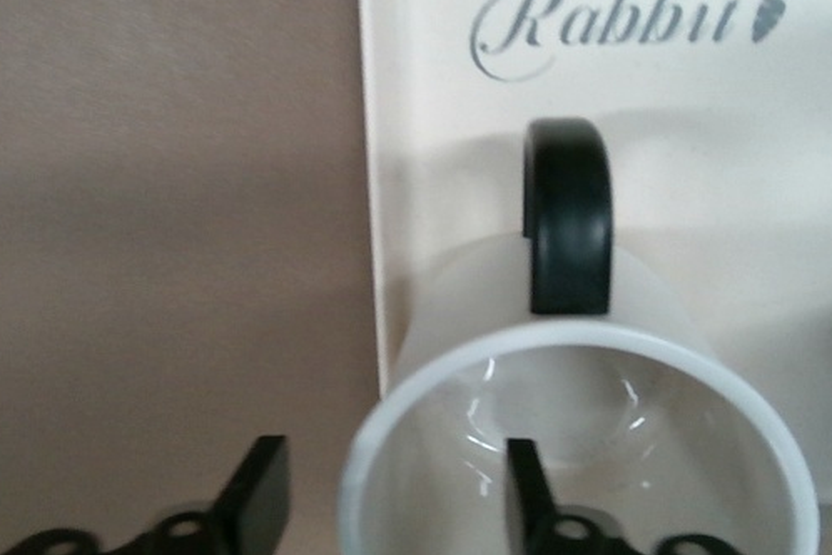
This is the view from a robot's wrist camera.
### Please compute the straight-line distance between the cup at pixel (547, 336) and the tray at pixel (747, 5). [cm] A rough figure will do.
approx 12 cm

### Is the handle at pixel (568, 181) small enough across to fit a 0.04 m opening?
Yes

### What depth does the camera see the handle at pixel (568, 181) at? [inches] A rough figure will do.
Roughly 5 in.

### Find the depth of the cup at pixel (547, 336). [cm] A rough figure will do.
The depth is 12 cm.

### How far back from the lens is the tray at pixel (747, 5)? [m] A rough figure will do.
It's roughly 0.17 m from the lens.

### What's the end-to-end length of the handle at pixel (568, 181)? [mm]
Approximately 41 mm.

